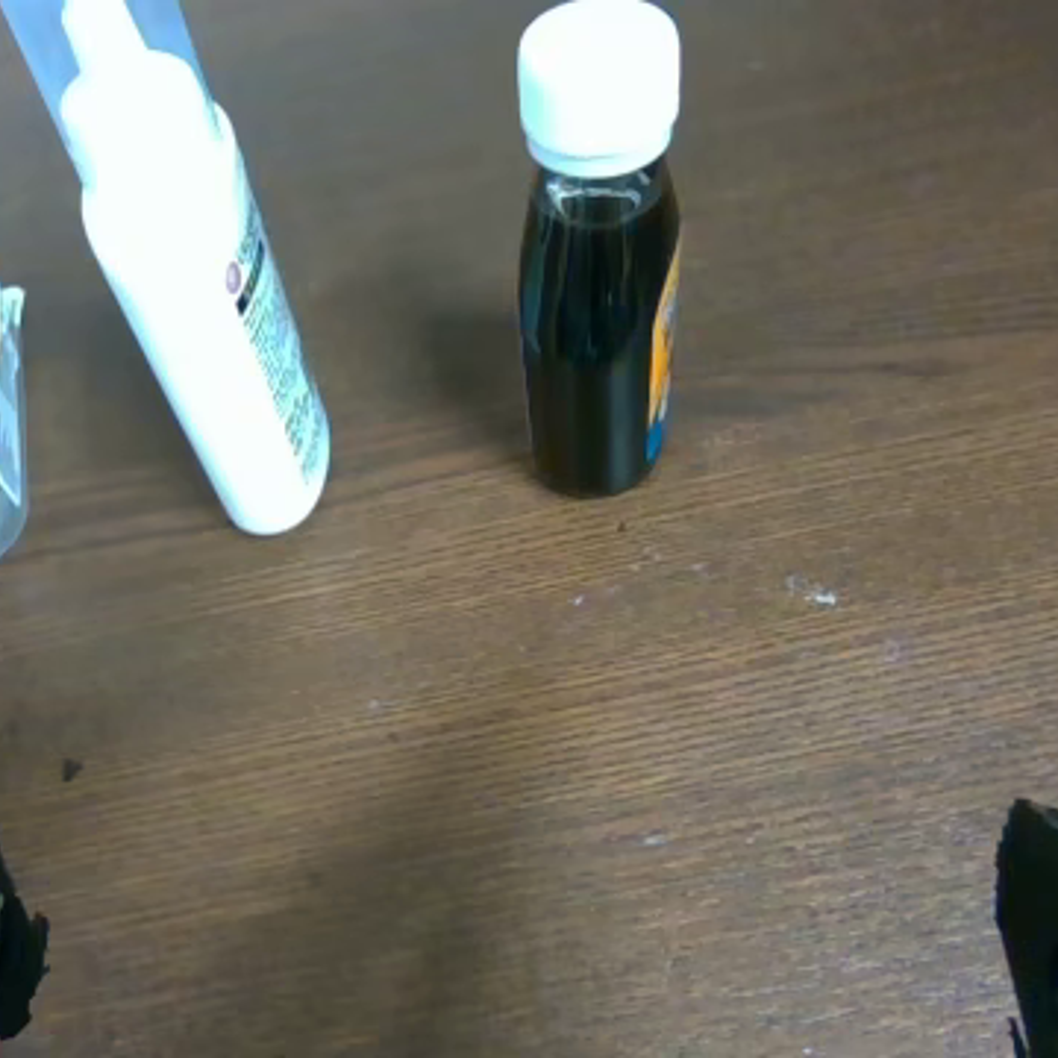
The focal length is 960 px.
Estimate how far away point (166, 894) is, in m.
0.20
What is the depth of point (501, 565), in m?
0.24
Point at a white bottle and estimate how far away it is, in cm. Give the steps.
Position in the image: (168, 210)
Edge pixels: (111, 287), (262, 237)
Span in the image = √((262 − 111)² + (287 − 237)²) = 159 px
Real span ≈ 3.3 cm
Distance = focal length × real span ÷ span in the image = 960 × 3.3 ÷ 159 = 19.9 cm
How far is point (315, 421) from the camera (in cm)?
24.8
